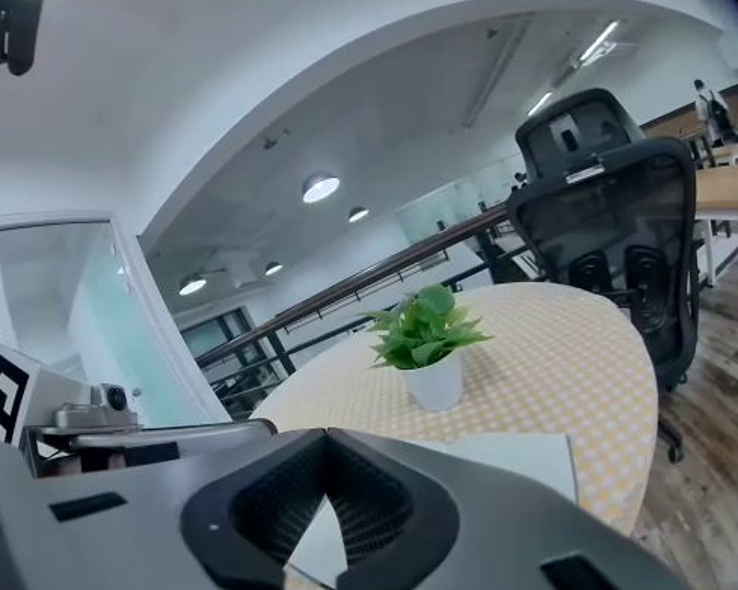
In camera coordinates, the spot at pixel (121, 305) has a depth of 1070 mm.
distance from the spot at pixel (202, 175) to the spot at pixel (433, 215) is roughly 5157 mm
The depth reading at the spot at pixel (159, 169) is 1105 mm.
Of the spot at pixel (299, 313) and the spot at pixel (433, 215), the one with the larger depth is the spot at pixel (433, 215).
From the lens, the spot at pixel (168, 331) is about 1200 mm away.
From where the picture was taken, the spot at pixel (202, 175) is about 1196 mm away.
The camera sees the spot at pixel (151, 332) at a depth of 1113 mm.
